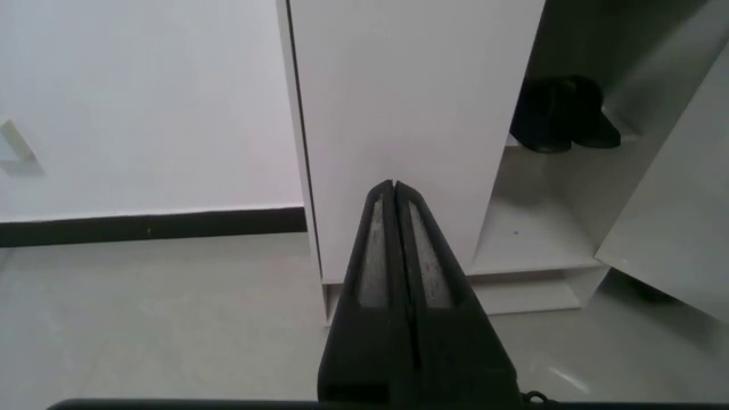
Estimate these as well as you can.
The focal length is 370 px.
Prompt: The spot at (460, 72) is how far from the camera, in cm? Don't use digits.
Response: Thirty-eight centimetres

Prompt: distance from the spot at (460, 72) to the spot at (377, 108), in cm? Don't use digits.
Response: Nine centimetres

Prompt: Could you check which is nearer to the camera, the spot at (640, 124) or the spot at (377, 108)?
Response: The spot at (377, 108)

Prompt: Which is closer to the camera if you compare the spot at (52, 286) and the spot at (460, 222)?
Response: The spot at (460, 222)

